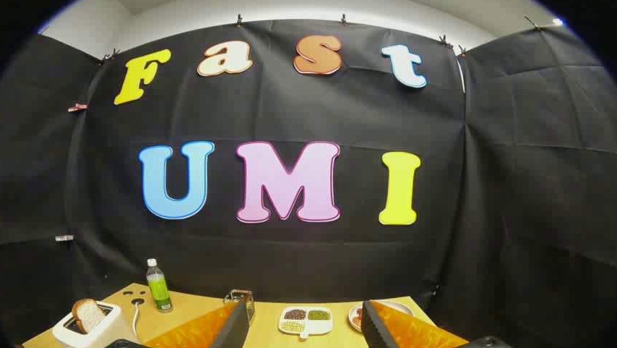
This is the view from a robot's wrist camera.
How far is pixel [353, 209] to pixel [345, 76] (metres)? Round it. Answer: 0.60 m
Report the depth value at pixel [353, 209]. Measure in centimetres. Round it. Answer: 82 cm
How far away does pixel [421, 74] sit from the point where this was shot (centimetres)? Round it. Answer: 91 cm
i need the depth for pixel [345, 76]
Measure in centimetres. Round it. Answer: 88 cm
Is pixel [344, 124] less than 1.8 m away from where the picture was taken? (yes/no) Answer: Yes
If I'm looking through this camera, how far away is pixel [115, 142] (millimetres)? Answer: 792 mm
